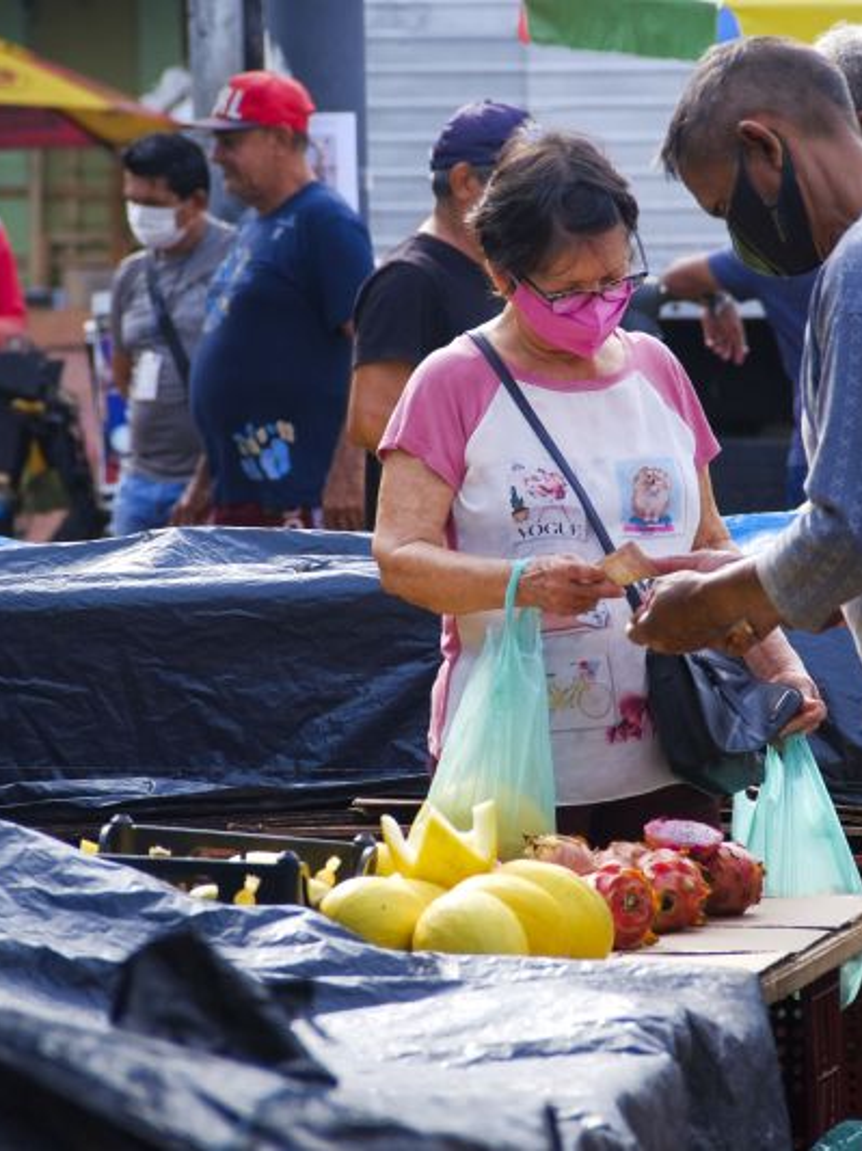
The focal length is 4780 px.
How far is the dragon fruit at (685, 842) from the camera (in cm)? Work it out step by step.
Opposite edges: (644, 826), (720, 847)
Actual size ≈ 11.3 cm
Apparent size = √((720 − 644)² + (847 − 826)²) = 79 px
Depth = focal length × actual size / apparent size = 4780 × 11.3 / 79 = 683.7 cm
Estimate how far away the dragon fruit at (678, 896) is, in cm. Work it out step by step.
Opposite edges: (666, 848), (685, 930)
Actual size ≈ 11.4 cm
Apparent size = √((685 − 666)² + (930 − 848)²) = 84 px
Depth = focal length × actual size / apparent size = 4780 × 11.4 / 84 = 648.7 cm
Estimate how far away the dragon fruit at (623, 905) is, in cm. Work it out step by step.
Opposite edges: (610, 862), (641, 948)
Actual size ≈ 12.0 cm
Apparent size = √((641 − 610)² + (948 − 862)²) = 91 px
Depth = focal length × actual size / apparent size = 4780 × 12.0 / 91 = 630.3 cm
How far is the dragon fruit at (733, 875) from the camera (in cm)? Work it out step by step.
Opposite edges: (732, 842), (732, 916)
Actual size ≈ 10.5 cm
Apparent size = 916 − 842 = 74 px
Depth = focal length × actual size / apparent size = 4780 × 10.5 / 74 = 678.2 cm
